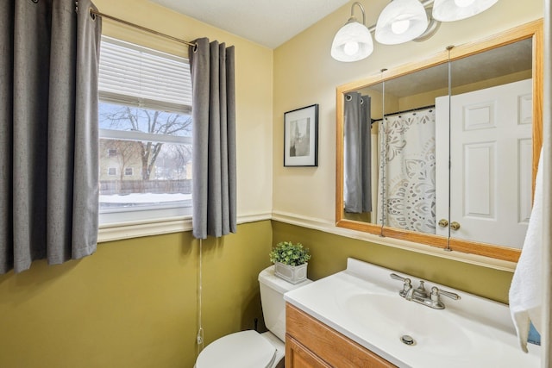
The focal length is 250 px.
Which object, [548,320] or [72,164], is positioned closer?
[548,320]

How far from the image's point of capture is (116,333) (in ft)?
4.35

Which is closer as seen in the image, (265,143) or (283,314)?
(283,314)

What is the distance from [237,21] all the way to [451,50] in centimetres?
120

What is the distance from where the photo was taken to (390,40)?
3.57 feet

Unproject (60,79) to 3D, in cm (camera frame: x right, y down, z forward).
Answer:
(-94, -45, 109)

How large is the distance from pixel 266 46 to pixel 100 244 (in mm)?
1683

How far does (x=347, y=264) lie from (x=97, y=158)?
141 cm

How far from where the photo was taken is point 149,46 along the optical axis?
142 cm

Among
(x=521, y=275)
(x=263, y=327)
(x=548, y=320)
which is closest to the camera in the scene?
(x=548, y=320)

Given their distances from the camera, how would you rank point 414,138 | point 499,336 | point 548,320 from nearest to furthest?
point 548,320
point 499,336
point 414,138

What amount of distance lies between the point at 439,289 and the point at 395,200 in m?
0.41

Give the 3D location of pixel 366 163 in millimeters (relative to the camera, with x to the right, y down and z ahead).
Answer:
(484, -110, 1330)

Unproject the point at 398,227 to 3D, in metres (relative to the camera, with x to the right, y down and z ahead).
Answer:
(0.58, 0.21, 1.19)

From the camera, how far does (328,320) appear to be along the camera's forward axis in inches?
37.4

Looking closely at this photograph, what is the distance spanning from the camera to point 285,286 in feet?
4.73

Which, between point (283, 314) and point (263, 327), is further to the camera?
point (263, 327)

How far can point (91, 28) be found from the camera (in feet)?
3.85

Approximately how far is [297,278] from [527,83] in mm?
1318

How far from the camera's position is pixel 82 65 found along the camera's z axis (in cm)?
113

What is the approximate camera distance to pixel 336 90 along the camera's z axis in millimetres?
1444

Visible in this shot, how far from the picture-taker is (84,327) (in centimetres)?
124

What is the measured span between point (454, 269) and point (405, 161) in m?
0.50
